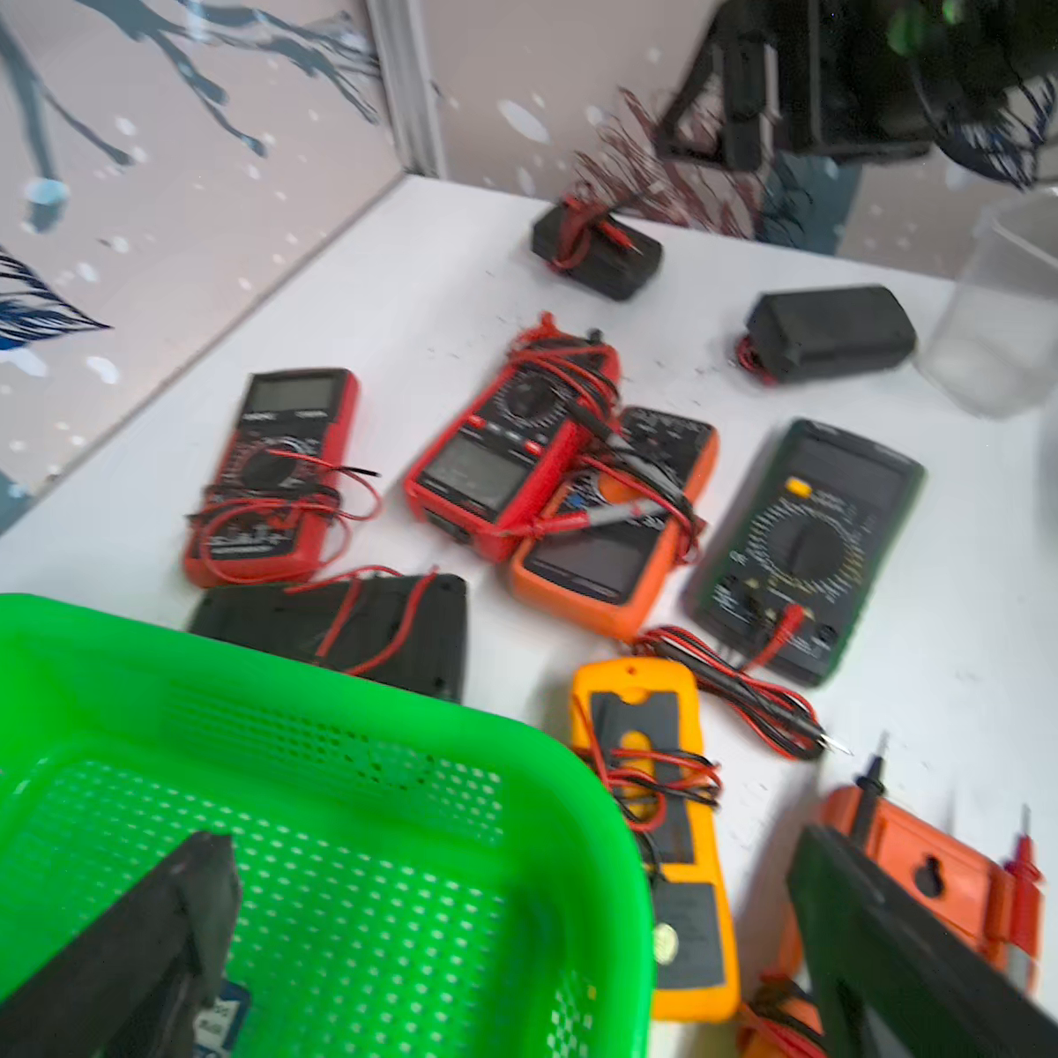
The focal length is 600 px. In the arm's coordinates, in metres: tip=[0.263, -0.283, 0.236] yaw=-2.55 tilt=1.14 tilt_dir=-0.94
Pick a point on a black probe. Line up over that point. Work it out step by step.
Black probe: pixel (868, 780)
Spot straight below the gripper: (562, 954)
Error right in the picture ~ 0.140 m
Error up in the picture ~ 0.058 m
Picture right, in the arm's axes = (cos(yaw), sin(yaw)) = (cos(-2.55), sin(-2.55)) = (-0.830, -0.558)
Picture up, in the arm's axes = (-sin(yaw), cos(yaw)) = (0.558, -0.830)
Move = error right * picture right + error up * picture up = 0.140 * (-0.830, -0.558) + 0.058 * (0.558, -0.830) = (-0.084, -0.126) m
New position = tip + move = (0.263, -0.283) + (-0.084, -0.126) = (0.179, -0.409) m
Length of the move = sqrt((-0.084)**2 + (-0.126)**2) = 0.151 m
Lined up before the move (within 0.02 m)? 0.151 >= 0.02, so no
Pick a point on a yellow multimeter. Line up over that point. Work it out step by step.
Yellow multimeter: pixel (638, 696)
Spot straight below the gripper: (562, 954)
Error right in the picture ~ 0.044 m
Error up in the picture ~ 0.097 m
Picture right, in the arm's axes = (cos(yaw), sin(yaw)) = (cos(-2.55), sin(-2.55)) = (-0.830, -0.558)
Picture up, in the arm's axes = (-sin(yaw), cos(yaw)) = (0.558, -0.830)
Move = error right * picture right + error up * picture up = 0.044 * (-0.830, -0.558) + 0.097 * (0.558, -0.830) = (0.018, -0.105) m
New position = tip + move = (0.263, -0.283) + (0.018, -0.105) = (0.281, -0.388) m
Length of the move = sqrt(0.018**2 + (-0.105)**2) = 0.107 m
Lined up before the move (within 0.02 m)? 0.107 >= 0.02, so no
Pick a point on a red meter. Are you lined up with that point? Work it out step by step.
Red meter: pixel (480, 487)
Spot straight below the gripper: (562, 954)
Error right in the picture ~ -0.038 m
Error up in the picture ~ 0.228 m
Picture right, in the arm's axes = (cos(yaw), sin(yaw)) = (cos(-2.55), sin(-2.55)) = (-0.830, -0.558)
Picture up, in the arm's axes = (-sin(yaw), cos(yaw)) = (0.558, -0.830)
Move = error right * picture right + error up * picture up = -0.038 * (-0.830, -0.558) + 0.228 * (0.558, -0.830) = (0.159, -0.168) m
New position = tip + move = (0.263, -0.283) + (0.159, -0.168) = (0.422, -0.451) m
Length of the move = sqrt(0.159**2 + (-0.168)**2) = 0.231 m
Lined up (within 0.02 m)? 0.231 >= 0.02, so no
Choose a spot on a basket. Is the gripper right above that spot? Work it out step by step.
Basket: pixel (33, 743)
Spot straight below the gripper: (562, 954)
Error right in the picture ~ -0.288 m
Error up in the picture ~ 0.095 m
Picture right, in the arm's axes = (cos(yaw), sin(yaw)) = (cos(-2.55), sin(-2.55)) = (-0.830, -0.558)
Picture up, in the arm's axes = (-sin(yaw), cos(yaw)) = (0.558, -0.830)
Move = error right * picture right + error up * picture up = -0.288 * (-0.830, -0.558) + 0.095 * (0.558, -0.830) = (0.292, 0.082) m
New position = tip + move = (0.263, -0.283) + (0.292, 0.082) = (0.555, -0.201) m
Length of the move = sqrt(0.292**2 + 0.082**2) = 0.303 m
Lined up (within 0.02 m)? 0.303 >= 0.02, so no
